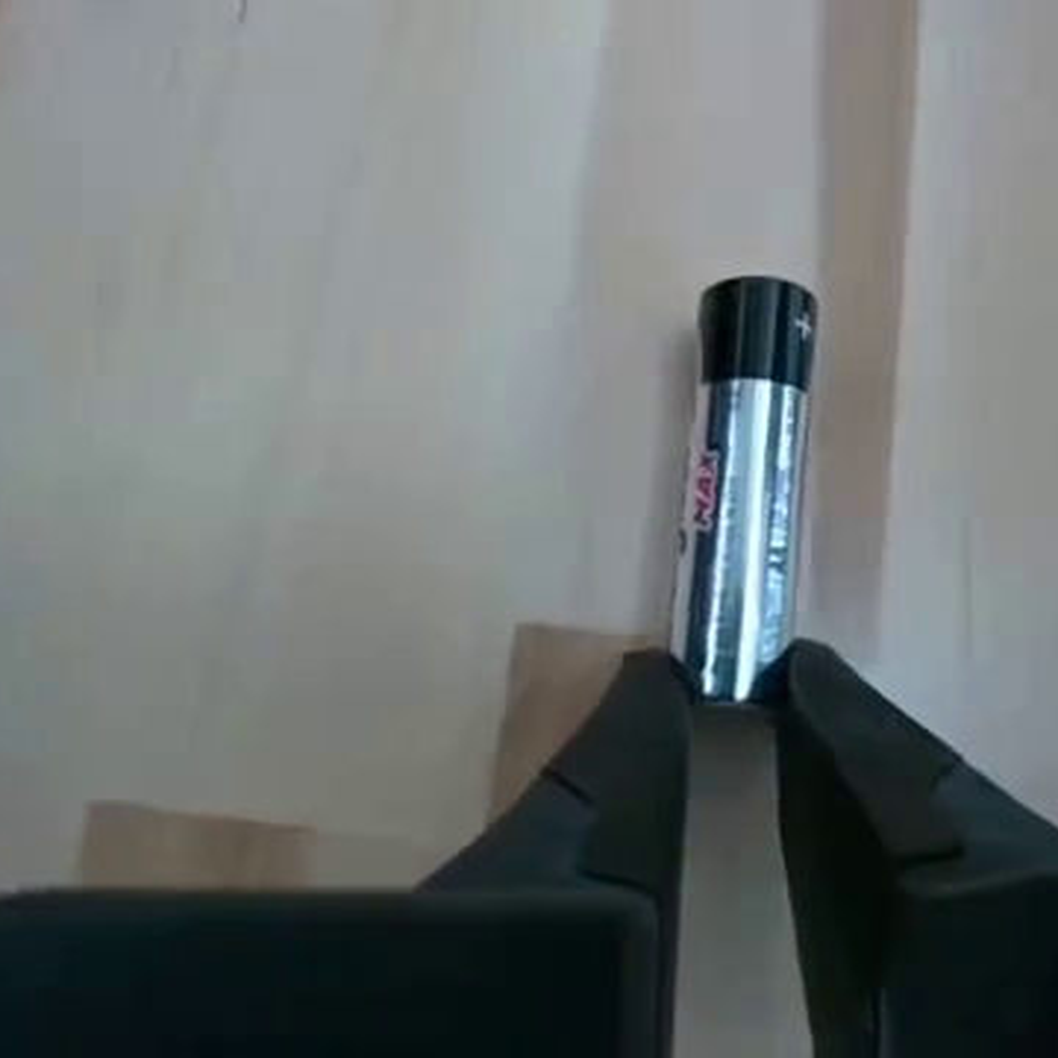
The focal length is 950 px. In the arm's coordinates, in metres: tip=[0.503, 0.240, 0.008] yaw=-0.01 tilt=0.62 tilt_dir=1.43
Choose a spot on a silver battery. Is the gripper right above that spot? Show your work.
Silver battery: pixel (739, 498)
Where the gripper would land: (706, 695)
Gap right in the image: about 0.000 m
Gap up in the image: about 0.019 m
Image right, in the arm's axes = (cos(yaw), sin(yaw)) = (cos(-0.01), sin(-0.01)) = (1.000, -0.010)
Image up, in the arm's axes = (-sin(yaw), cos(yaw)) = (0.010, 1.000)
Move = gap right * image right + gap up * image up = 0.000 * (1.000, -0.010) + 0.019 * (0.010, 1.000) = (0.000, 0.019) m
Target = tip + move = (0.503, 0.240) + (0.000, 0.019) = (0.503, 0.259) m
Distance to move = sqrt(0.000^2 + 0.019^2) = 0.019 m
Lined up (within 0.02 m)? 0.019 < 0.02, so yes
